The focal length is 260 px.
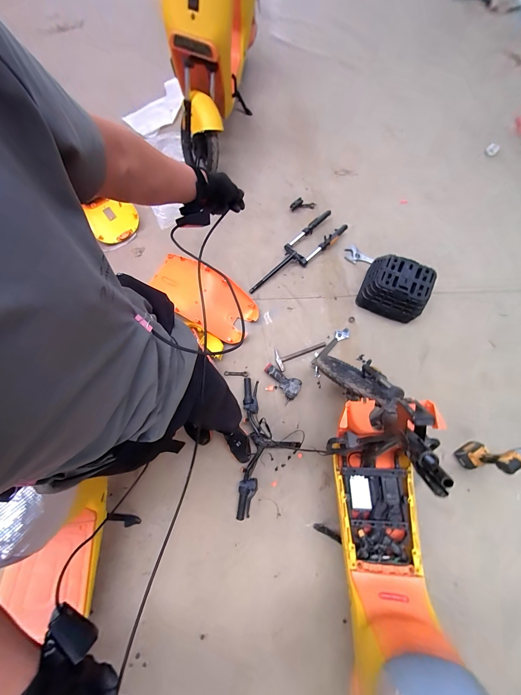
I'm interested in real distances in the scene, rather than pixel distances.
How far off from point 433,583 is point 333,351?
43.15 inches

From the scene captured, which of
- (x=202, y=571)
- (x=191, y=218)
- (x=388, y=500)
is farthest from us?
(x=202, y=571)

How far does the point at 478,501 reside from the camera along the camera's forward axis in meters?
1.15

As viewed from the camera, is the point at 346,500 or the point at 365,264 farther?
the point at 365,264

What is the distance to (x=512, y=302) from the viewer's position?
1488mm

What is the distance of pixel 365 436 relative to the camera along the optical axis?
827mm

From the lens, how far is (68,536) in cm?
89.4

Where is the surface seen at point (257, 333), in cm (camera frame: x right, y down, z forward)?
(-1.6, -7.8, 141.5)

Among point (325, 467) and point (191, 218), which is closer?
point (191, 218)

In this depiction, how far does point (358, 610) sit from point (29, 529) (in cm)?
96.7

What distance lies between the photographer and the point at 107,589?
1036 mm

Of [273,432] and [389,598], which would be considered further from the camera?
[273,432]

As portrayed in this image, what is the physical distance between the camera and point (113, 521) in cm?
111.6

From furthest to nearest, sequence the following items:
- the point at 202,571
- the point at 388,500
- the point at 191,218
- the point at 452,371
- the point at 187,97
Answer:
the point at 452,371 → the point at 187,97 → the point at 202,571 → the point at 388,500 → the point at 191,218

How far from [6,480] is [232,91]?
2011mm

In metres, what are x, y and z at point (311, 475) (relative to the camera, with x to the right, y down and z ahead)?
(0.239, 0.601, 1.202)

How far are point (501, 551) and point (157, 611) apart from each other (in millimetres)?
1479

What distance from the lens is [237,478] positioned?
1.18 metres

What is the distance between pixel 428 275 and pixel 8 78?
1.47 m

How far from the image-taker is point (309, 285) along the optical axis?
4.873 feet

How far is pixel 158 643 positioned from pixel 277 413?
3.408 ft

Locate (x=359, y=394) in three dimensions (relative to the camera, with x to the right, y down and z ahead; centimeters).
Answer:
(37.4, 17.8, 96.6)

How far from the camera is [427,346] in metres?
1.54
